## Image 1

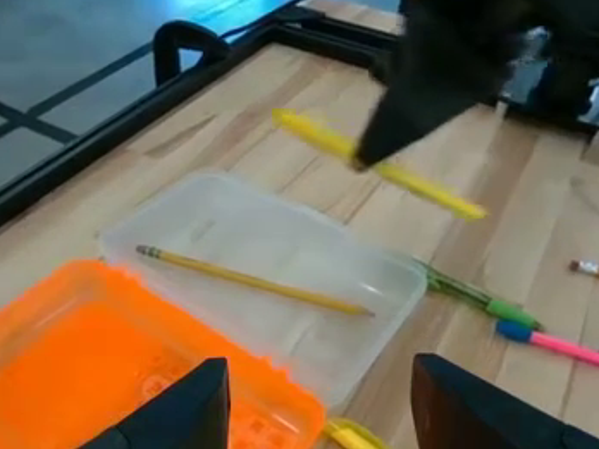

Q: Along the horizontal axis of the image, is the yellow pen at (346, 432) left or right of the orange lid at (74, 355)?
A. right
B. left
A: A. right
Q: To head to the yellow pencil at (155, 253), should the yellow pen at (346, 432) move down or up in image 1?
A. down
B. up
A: B. up
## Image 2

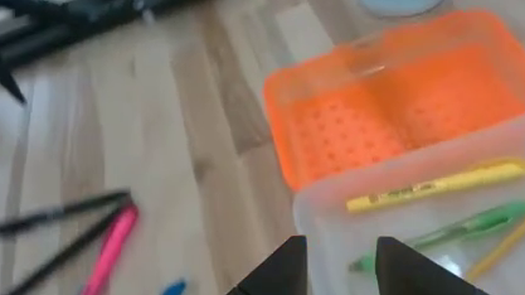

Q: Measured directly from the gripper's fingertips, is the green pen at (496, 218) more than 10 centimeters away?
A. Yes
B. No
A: A. Yes
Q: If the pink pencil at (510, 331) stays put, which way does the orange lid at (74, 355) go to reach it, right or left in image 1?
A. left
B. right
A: B. right
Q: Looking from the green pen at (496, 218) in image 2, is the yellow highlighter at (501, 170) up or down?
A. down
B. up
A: B. up
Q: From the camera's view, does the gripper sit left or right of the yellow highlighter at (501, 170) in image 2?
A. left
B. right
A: A. left
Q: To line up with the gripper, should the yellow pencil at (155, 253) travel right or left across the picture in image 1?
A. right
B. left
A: A. right
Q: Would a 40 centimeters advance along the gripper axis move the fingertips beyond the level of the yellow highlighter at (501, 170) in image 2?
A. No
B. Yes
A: B. Yes
